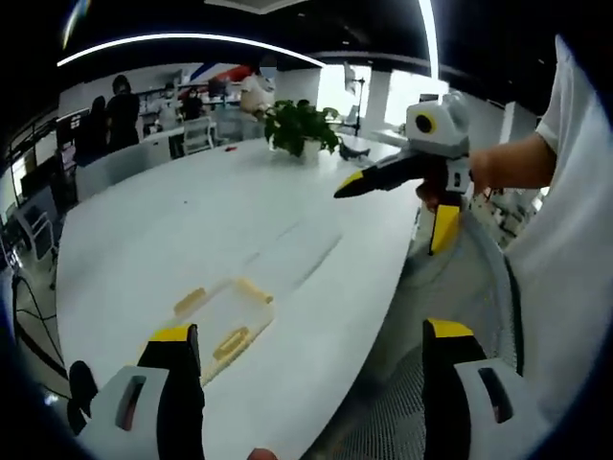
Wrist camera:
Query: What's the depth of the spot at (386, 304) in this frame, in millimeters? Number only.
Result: 312
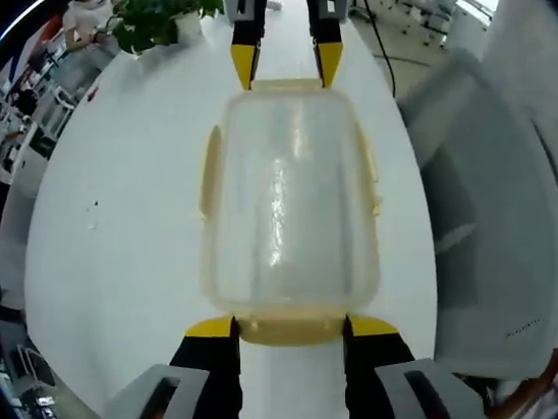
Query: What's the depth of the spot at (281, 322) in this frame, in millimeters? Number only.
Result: 106
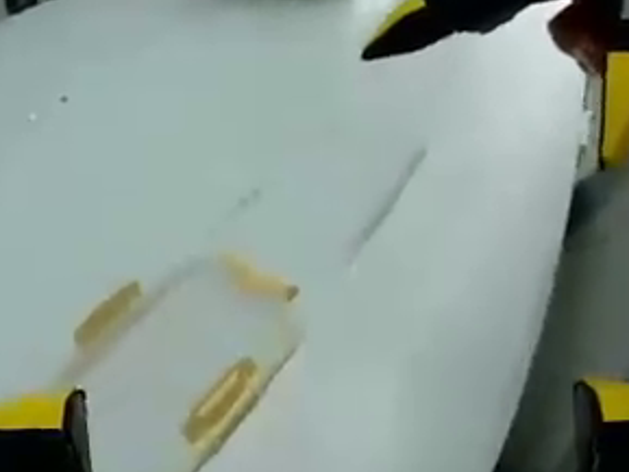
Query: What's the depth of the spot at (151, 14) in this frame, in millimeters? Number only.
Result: 767
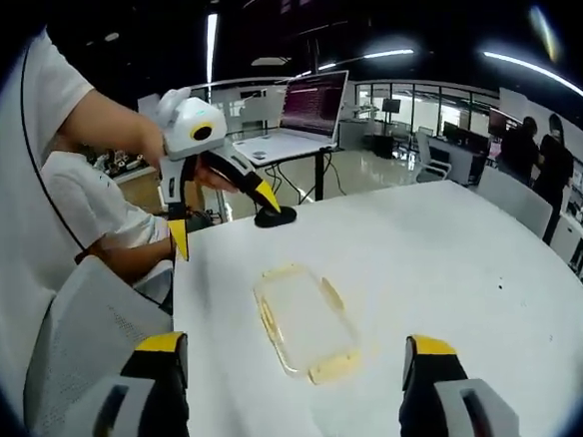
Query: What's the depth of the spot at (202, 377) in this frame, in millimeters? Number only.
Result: 190
